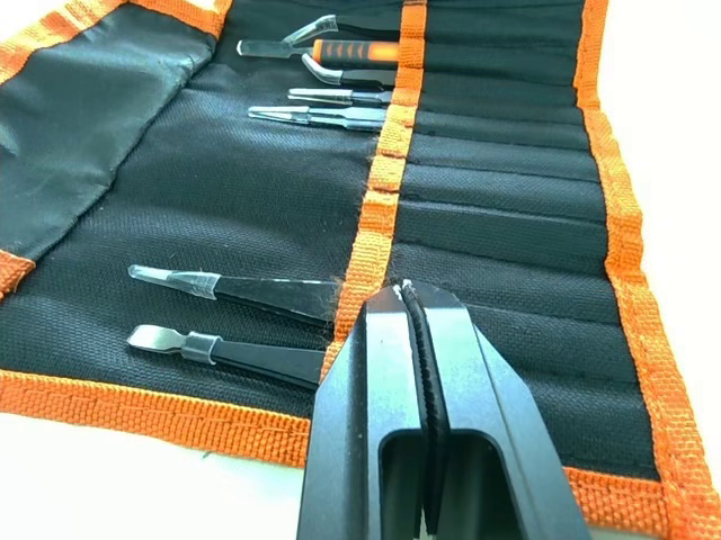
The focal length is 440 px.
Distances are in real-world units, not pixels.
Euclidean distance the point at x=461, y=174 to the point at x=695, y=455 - 3.5 inches
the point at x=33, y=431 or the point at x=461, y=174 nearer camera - the point at x=33, y=431
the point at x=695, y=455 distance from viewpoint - 3.2 inches
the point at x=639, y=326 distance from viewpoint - 3.9 inches
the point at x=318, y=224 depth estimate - 4.9 inches
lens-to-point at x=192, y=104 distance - 6.2 inches
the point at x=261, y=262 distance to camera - 4.6 inches
